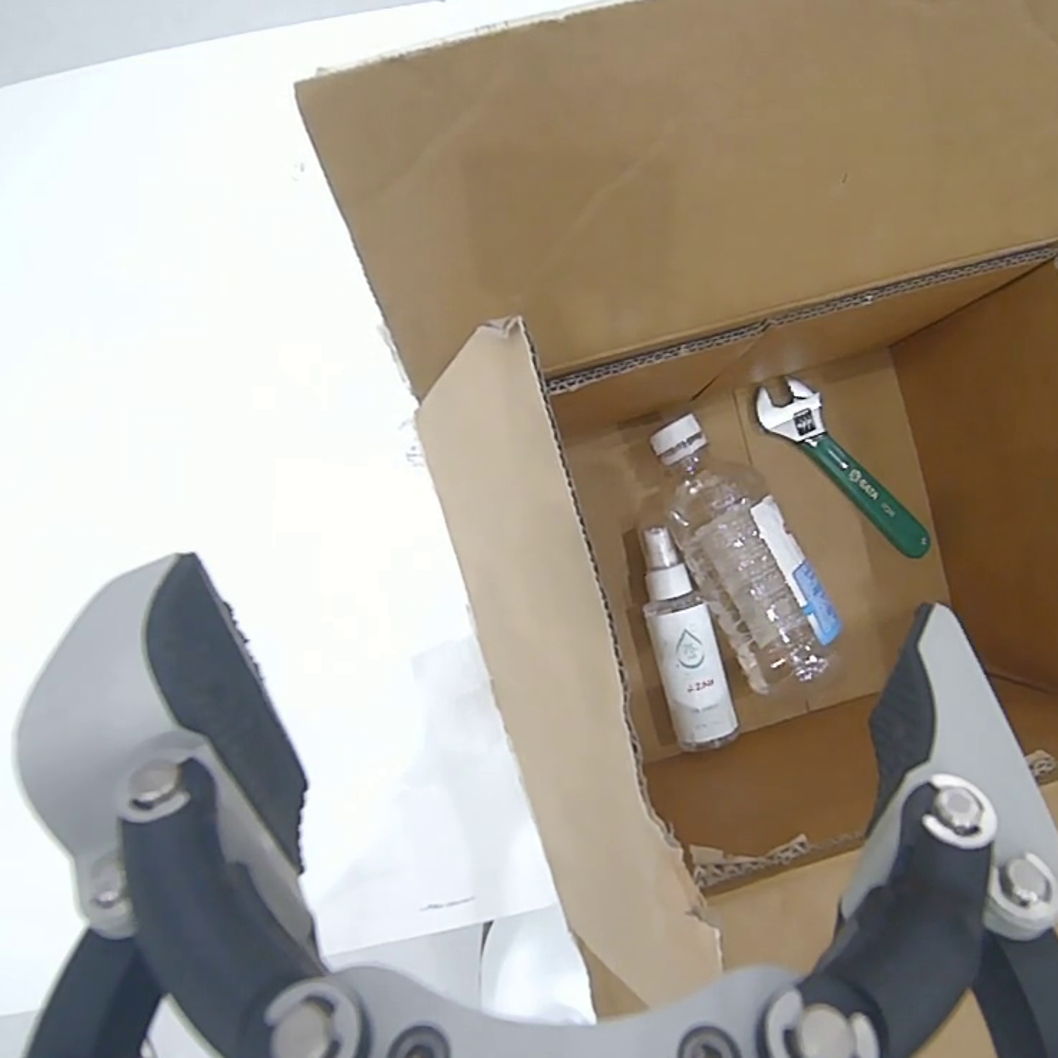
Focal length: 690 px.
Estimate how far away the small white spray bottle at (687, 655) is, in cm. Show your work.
True span ≈ 14.1 cm
Edges: (654, 524), (711, 748)
Apparent span = sqrt((711 - 654)^2 + (748 - 524)^2) = 231 px
Distance = focal length * true span / apparent span = 690 * 14.1 / 231 = 42.1 cm
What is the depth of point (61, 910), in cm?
43.4
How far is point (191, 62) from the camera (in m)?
0.41
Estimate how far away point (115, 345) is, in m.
0.42
